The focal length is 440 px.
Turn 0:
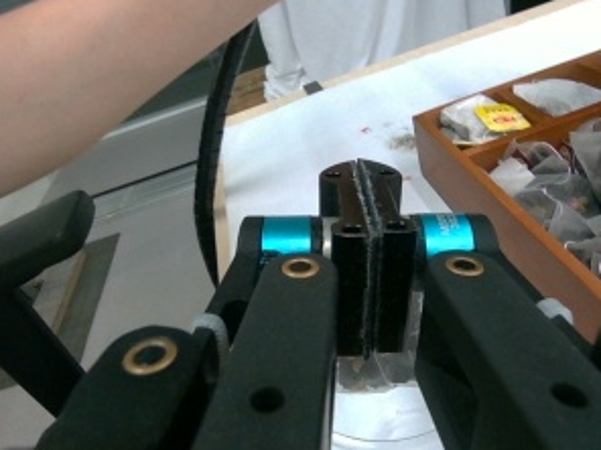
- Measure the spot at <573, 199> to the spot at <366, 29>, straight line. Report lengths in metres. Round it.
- 1.59 m
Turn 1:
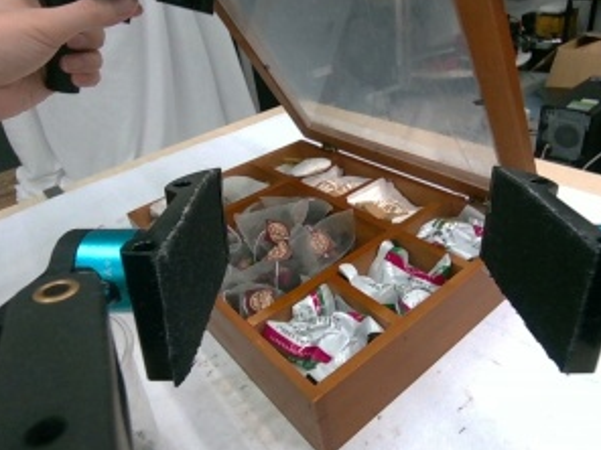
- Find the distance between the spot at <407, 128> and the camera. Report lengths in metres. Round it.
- 0.33 m
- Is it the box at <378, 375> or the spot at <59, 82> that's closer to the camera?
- The box at <378, 375>
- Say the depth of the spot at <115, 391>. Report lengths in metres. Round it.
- 0.05 m
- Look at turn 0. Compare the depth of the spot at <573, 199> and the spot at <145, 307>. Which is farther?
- The spot at <145, 307>
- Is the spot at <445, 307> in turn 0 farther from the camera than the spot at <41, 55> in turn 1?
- Nope
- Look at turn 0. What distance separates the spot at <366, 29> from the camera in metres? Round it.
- 1.63 m
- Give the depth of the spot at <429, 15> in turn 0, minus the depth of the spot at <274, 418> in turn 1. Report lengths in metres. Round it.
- 1.39 m
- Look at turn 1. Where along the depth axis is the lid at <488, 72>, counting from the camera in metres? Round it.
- 0.23 m
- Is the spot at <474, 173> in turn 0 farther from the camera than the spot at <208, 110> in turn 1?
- Nope
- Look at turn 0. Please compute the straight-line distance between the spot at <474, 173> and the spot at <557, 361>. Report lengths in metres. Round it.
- 0.20 m
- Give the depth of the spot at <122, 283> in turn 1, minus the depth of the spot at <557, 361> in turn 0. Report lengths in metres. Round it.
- 0.03 m
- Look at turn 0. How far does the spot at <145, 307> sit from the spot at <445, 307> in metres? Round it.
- 1.35 m
